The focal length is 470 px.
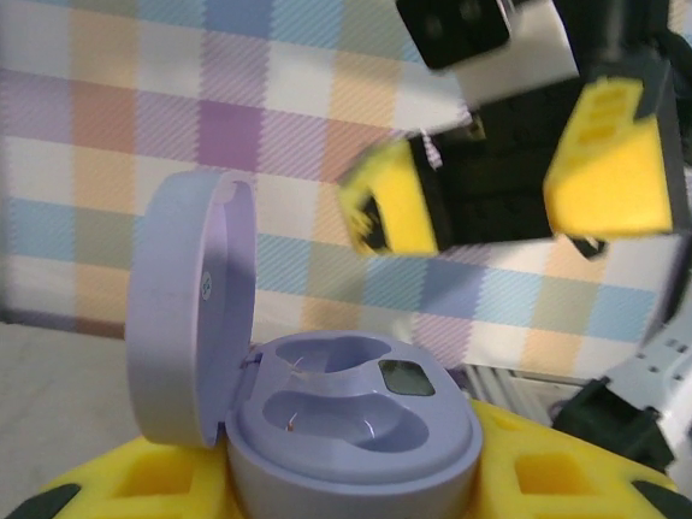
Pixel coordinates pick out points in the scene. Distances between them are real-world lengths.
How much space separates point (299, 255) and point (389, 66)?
0.960ft

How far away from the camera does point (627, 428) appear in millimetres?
379

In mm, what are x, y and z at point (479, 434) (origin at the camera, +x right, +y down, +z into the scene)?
(19, 25, 68)

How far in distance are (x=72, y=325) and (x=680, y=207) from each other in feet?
2.672

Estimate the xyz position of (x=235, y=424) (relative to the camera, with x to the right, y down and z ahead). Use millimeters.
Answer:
(-16, 24, 69)

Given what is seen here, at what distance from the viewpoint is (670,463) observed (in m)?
0.382

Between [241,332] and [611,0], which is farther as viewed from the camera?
[611,0]

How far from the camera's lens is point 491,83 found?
21.4 centimetres

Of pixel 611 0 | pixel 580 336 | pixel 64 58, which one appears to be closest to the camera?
pixel 611 0

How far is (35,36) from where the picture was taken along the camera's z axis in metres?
0.618

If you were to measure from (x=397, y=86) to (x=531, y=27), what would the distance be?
457 mm

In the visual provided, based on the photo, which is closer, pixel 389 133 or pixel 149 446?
pixel 149 446

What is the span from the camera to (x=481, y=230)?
23.4 cm

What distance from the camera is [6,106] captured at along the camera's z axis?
0.645 meters

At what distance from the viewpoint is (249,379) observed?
8.0cm

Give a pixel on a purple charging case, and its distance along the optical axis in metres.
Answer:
(356, 434), 0.070 metres

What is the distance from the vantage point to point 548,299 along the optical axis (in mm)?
718

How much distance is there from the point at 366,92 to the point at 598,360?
550mm
